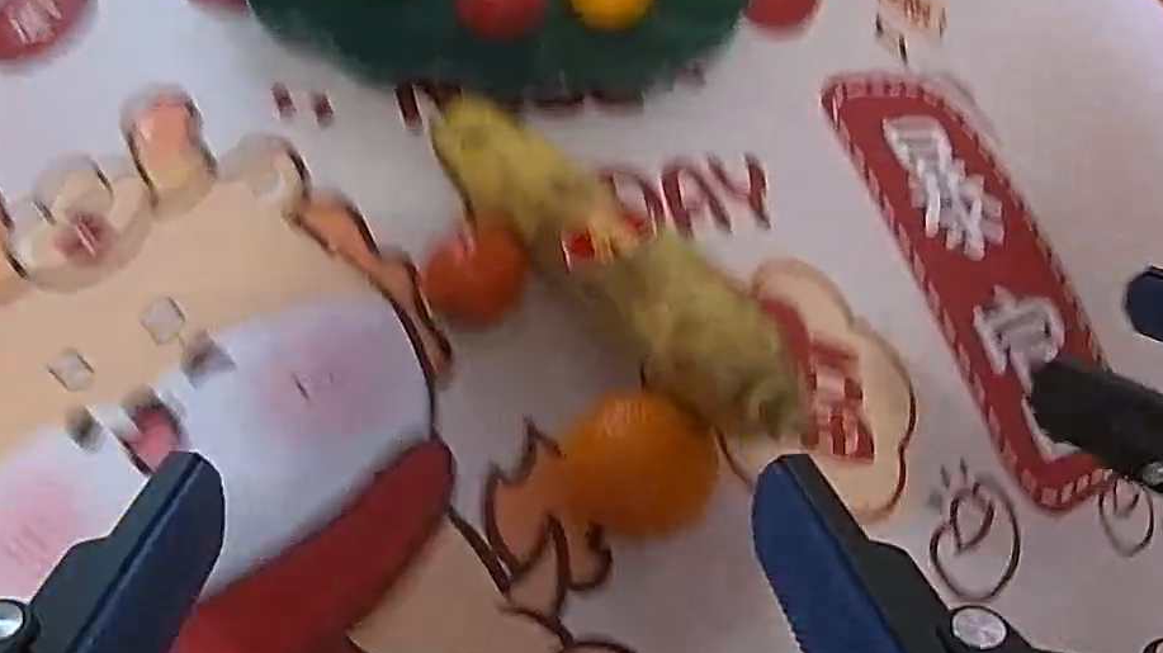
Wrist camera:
**Across, is the orange at pixel (642, 454) bigger than 83 mm?**
No

**As seen in the photo, which lies farther from the camera: the orange at pixel (642, 454) or the dark green plate?**
the dark green plate

